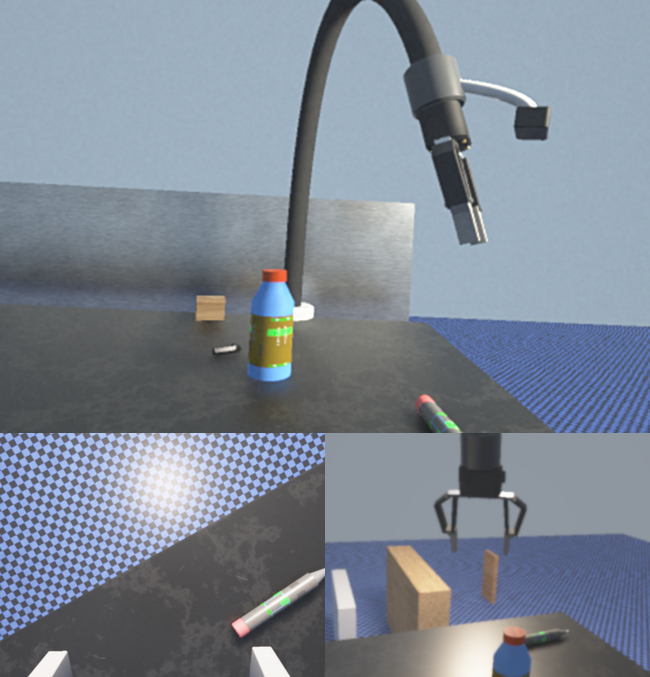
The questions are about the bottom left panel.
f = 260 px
point x=318, y=553 depth estimate: 0.29 m
farther of point x=295, y=500 and point x=173, y=517: point x=173, y=517
camera depth of the marker at x=279, y=601: 0.27 m
farther from lens, point x=33, y=447 or point x=321, y=662: point x=33, y=447
point x=206, y=588 camera depth: 0.29 m
point x=109, y=655 observed depth: 0.30 m
